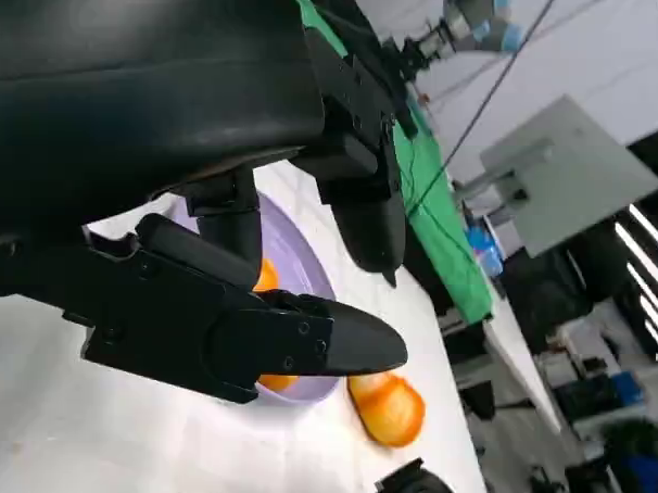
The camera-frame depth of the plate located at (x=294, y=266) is 418 mm.
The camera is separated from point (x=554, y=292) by 1850 mm.
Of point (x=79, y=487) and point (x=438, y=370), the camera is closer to point (x=79, y=487).
